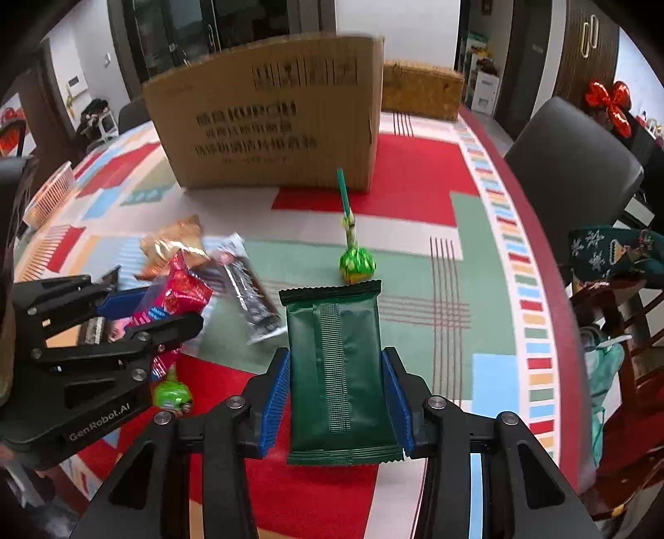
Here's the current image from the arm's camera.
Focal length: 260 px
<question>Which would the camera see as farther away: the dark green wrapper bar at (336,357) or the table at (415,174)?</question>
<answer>the table</answer>
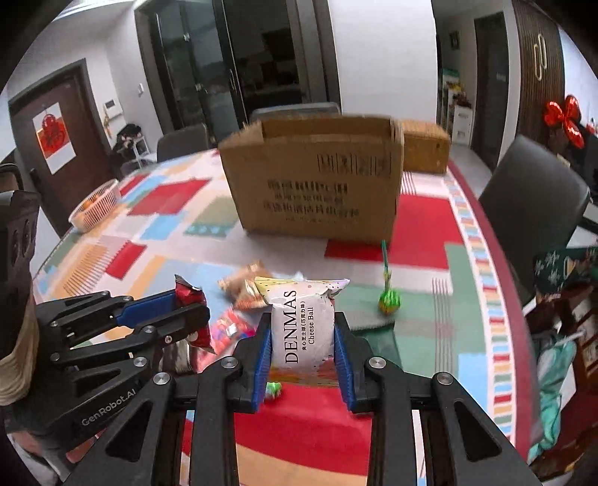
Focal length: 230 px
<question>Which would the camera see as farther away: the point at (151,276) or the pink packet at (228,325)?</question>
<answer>the point at (151,276)</answer>
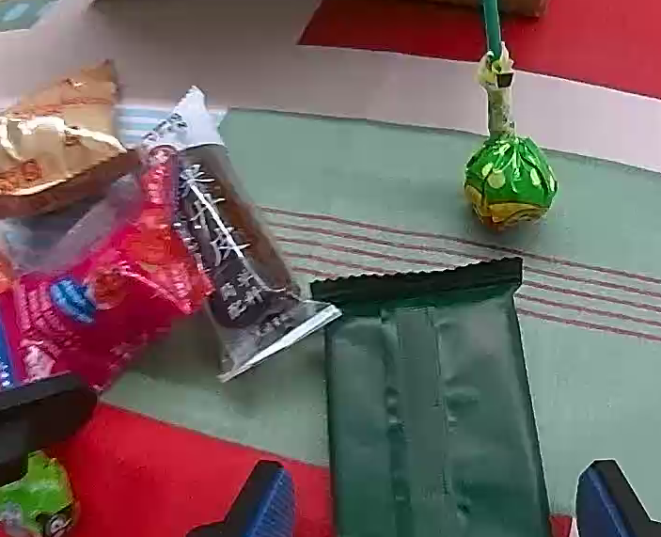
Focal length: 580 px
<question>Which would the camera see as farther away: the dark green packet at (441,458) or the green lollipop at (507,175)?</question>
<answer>the green lollipop</answer>
